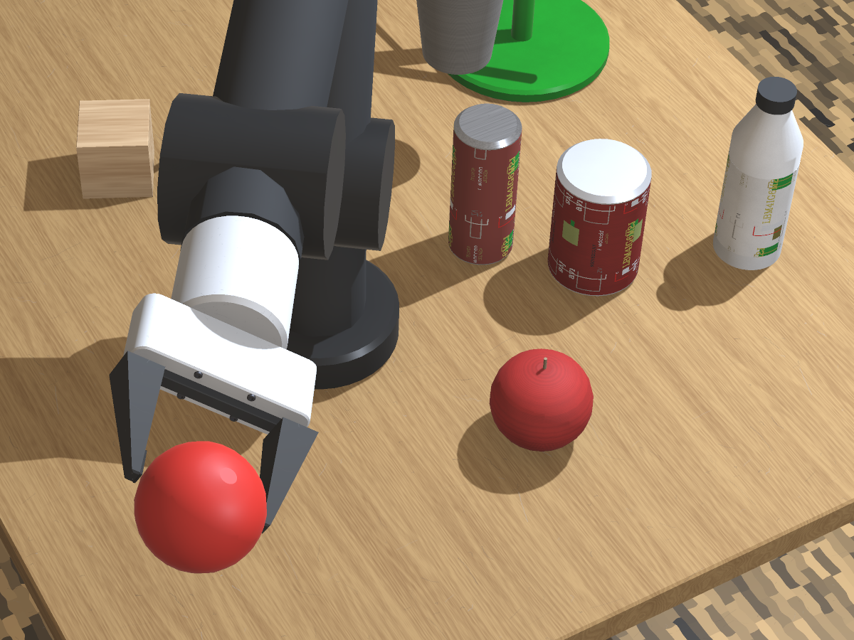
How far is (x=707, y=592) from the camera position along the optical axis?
2210mm

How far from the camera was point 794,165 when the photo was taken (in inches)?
63.75

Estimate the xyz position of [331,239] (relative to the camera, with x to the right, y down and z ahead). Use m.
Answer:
(-0.061, -0.051, 1.320)

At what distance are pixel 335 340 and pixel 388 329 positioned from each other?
42 mm

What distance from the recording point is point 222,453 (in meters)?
1.114

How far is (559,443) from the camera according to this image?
5.000 ft

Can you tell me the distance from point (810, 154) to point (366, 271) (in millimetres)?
424

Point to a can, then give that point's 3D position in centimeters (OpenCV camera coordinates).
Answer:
[598,216], at (13.2, -8.0, 159.8)

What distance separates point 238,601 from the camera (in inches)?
57.21

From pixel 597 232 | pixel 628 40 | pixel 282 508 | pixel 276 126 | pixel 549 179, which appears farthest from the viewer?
pixel 628 40

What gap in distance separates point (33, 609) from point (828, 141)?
1208 mm

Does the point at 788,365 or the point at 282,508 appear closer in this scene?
the point at 282,508

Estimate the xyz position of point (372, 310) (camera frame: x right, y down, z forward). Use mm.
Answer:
(-42, -7, 1602)

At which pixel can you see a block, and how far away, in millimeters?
(115, 148), 1691 millimeters

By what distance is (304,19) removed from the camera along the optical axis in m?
1.308

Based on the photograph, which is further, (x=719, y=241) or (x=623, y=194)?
(x=719, y=241)

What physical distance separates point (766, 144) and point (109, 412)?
0.544m

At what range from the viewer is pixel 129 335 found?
46.55 inches

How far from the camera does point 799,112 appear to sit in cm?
275.0
